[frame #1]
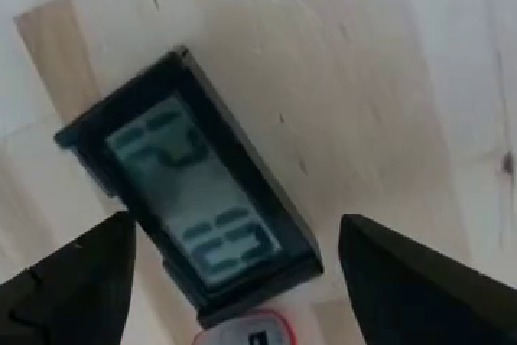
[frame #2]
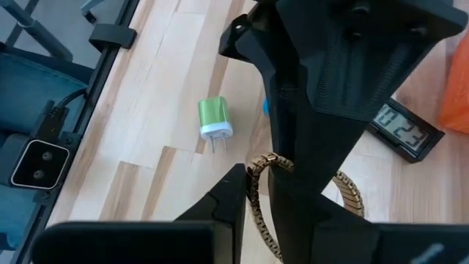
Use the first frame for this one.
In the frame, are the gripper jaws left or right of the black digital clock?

right

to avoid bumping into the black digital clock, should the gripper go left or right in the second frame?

left

